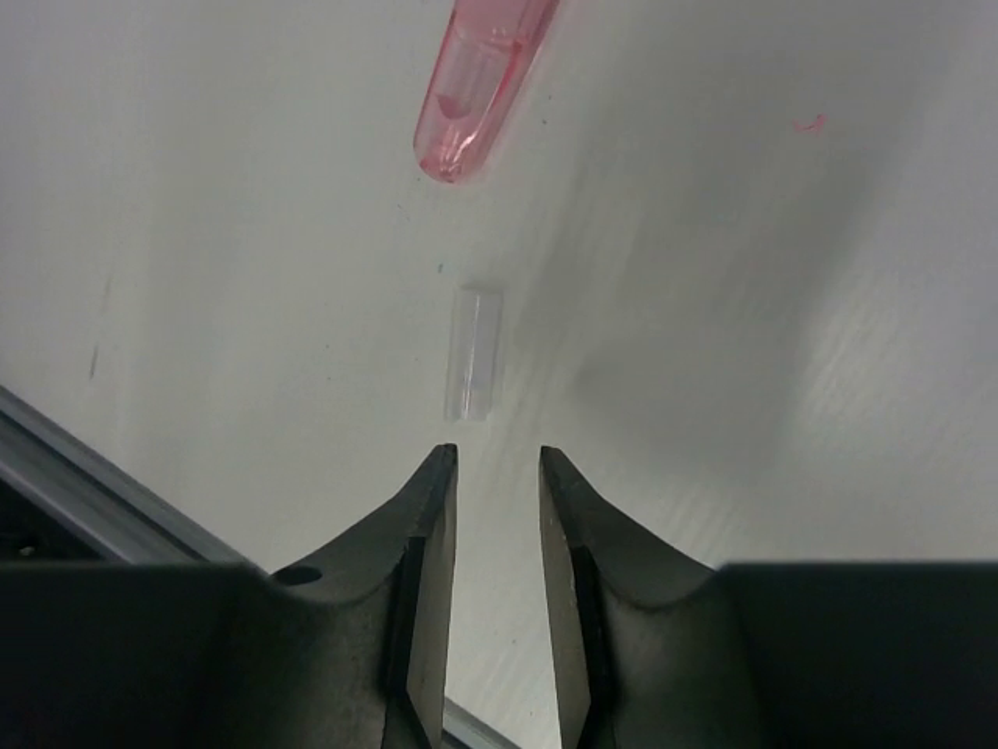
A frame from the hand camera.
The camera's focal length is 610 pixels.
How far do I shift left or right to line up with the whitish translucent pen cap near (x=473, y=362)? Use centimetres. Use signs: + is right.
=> -0.8
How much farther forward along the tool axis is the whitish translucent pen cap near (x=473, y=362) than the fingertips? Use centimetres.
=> 4.9
